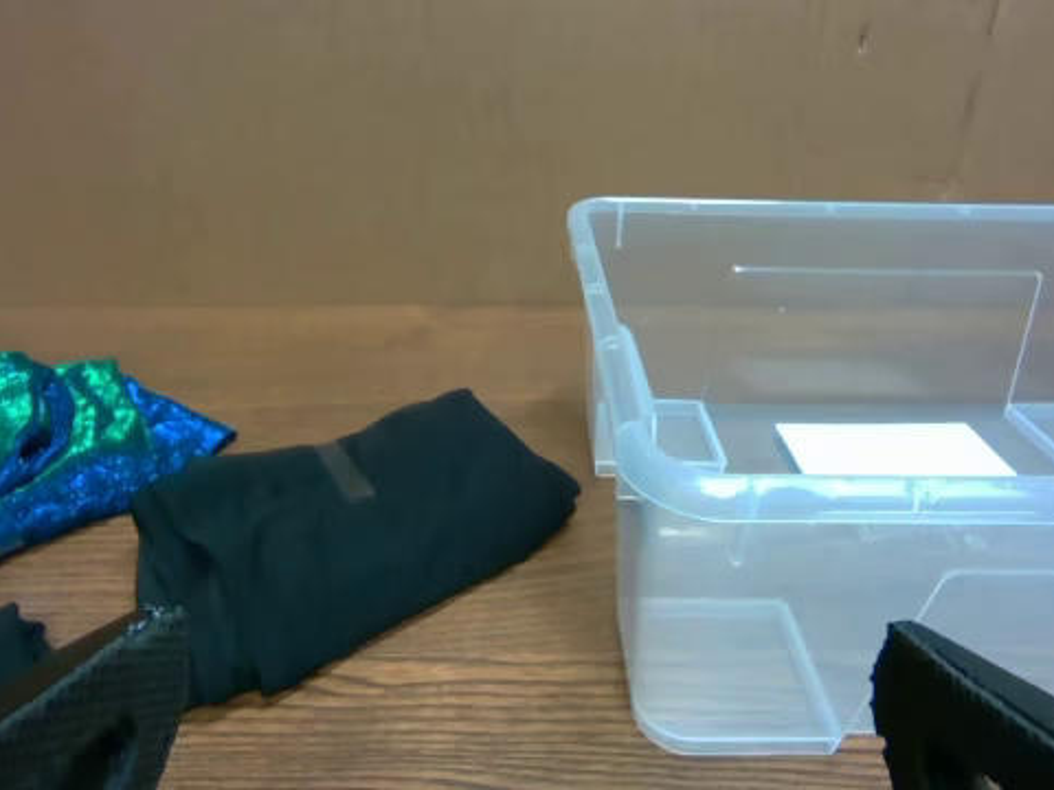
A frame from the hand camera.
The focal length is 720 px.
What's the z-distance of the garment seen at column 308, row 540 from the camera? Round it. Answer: 31 cm
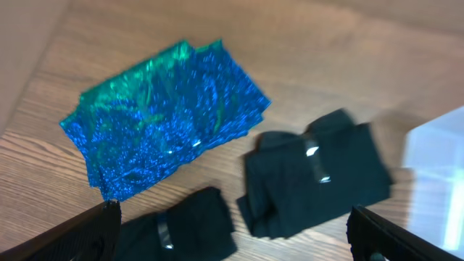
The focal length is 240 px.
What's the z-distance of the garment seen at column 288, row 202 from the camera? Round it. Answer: 31 cm
